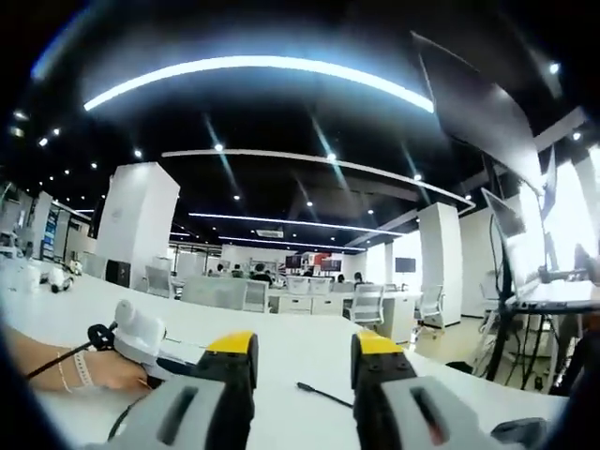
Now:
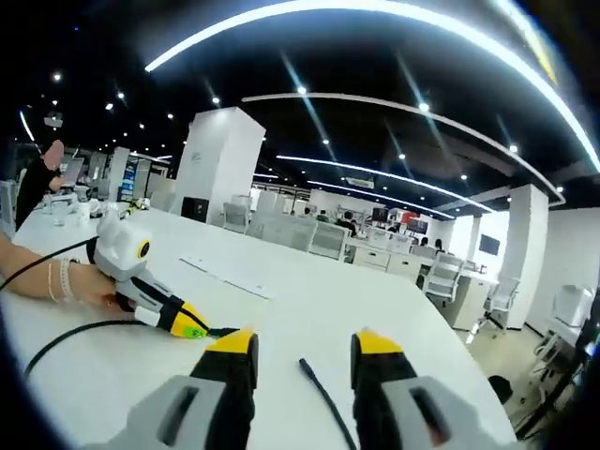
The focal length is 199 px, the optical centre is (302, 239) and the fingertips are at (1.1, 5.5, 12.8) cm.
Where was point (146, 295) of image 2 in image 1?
[167, 371]
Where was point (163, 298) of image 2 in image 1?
[181, 367]
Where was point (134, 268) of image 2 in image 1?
[158, 351]
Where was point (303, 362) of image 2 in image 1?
[303, 383]
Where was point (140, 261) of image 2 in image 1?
[160, 343]
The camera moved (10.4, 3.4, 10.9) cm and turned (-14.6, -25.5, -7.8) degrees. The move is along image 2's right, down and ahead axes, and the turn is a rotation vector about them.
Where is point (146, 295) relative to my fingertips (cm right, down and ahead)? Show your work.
In image 1: (167, 371)
Lens distortion: large, but it has little effect on this depth
Corrected for the turn = (167, 371) rotated by (14.6, 25.5, 7.8) degrees = (270, 284)
Shift in x = 270 - 146 = 124 px
Pixels from centre = 270 - 302 = -32 px
Depth = (focal length * move right - pixels from centre * move ahead) / shift = (199 * 10.4 - (-32) * 10.9) / 124 = (2069.6 - (-348.8)) / 124 = 2418.4 / 124 = 19.5 cm
Right of the camera: about -20.6 cm
Down from the camera: about 7.4 cm
Offset = (right, down, depth) - fingertips = (-20.6, 7.4, 19.5) - (1.1, 5.5, 12.8) = (-21.7, 1.9, 6.7) cm
Between the fingers? no
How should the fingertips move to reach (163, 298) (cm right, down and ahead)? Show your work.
In image 1: (181, 367)
Lens distortion: large, but it has little effect on this depth
Corrected for the turn = (181, 367) rotated by (14.6, 25.5, 7.8) degrees = (279, 284)
Shift in x = 279 - 163 = 116 px
Pixels from centre = 279 - 302 = -23 px
Depth = (focal length * move right - pixels from centre * move ahead) / shift = (199 * 10.4 - (-23) * 10.9) / 116 = (2069.6 - (-250.7)) / 116 = 2320.3 / 116 = 20.0 cm
Right of the camera: about -17.8 cm
Down from the camera: about 7.5 cm
Offset = (right, down, depth) - fingertips = (-17.8, 7.5, 20.0) - (1.1, 5.5, 12.8) = (-18.9, 2.0, 7.2) cm
Between the fingers? no
